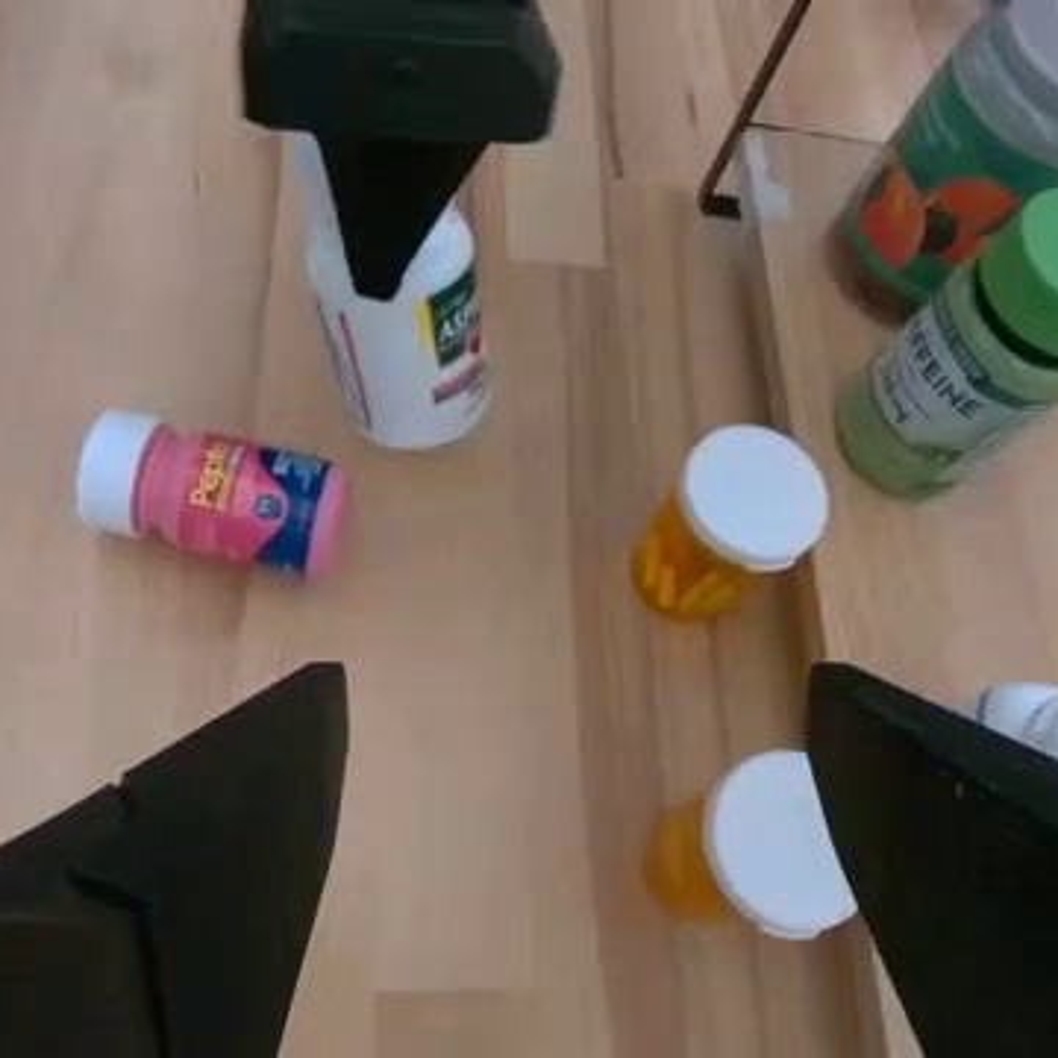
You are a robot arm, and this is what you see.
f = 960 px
Cropping steadily from the right border, which object starts losing pixels first: the green bottle at [1012, 339] or the pink bottle at [242, 501]?
The green bottle.
If the camera were level and pointing due south, would the green bottle at [1012, 339] be toward the west or east?
West.
